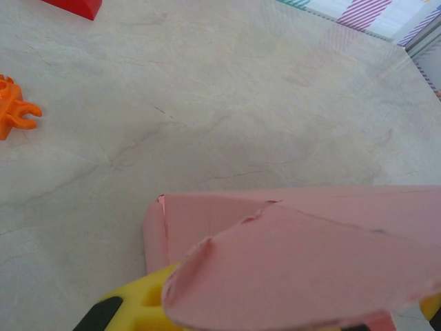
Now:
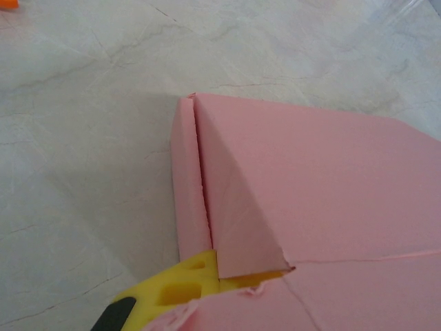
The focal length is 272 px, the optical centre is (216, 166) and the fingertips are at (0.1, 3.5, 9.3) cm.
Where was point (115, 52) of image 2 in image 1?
[115, 156]
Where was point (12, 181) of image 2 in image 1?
[17, 293]
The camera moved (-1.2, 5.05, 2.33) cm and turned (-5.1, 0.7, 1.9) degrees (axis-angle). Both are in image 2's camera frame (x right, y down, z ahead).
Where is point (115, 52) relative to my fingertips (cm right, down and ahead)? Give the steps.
Same point in image 1: (115, 156)
Lens distortion: small
Corrected for the turn = (115, 156) rotated by (5.1, -0.7, -1.9) degrees = (110, 135)
Disparity in y = 135 − 52 = 83 px
Pixels from centre = 135 − 166 = -31 px
Depth = (focal length × move down − pixels from centre × move ahead) ÷ disparity = (272 × 5.05 − (-31) × 2.33) ÷ 83 = (1373.6 − (-72.23)) ÷ 83 = 1445.83 ÷ 83 = 17.4 cm
Right of the camera = (x − centre x) × depth ÷ focal length = (115 − 216) × 17.4 ÷ 272 = -6.5 cm
Down from the camera = (y − centre y) × depth ÷ focal length = (52 − 166) × 17.4 ÷ 272 = -7.3 cm
From the fingertips = (right, down, depth) − fingertips = (-6.5, -7.3, 17.4) − (0.1, 3.5, 9.3) = (-6.6, -10.8, 8.1) cm
Would the fingertips close on that exact spot? no
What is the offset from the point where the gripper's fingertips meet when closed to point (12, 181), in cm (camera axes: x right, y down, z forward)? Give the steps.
Same point in image 1: (17, 293)
Lens distortion: small
Corrected for the turn = (17, 293) rotated by (5.1, -0.7, -1.9) degrees = (23, 272)
Disparity in y = 272 − 181 = 91 px
Pixels from centre = 272 − 166 = 106 px
Depth = (focal length × move down − pixels from centre × move ahead) ÷ disparity = (272 × 5.05 − 106 × 2.33) ÷ 91 = (1373.6 − 246.98) ÷ 91 = 1126.62 ÷ 91 = 12.4 cm
Right of the camera ≈ -9.5 cm
Down from the camera ≈ 0.7 cm
From the fingertips = (right, down, depth) − fingertips = (-9.5, 0.7, 12.4) − (0.1, 3.5, 9.3) = (-9.6, -2.8, 3.1) cm
Would the fingertips close on that exact spot? no
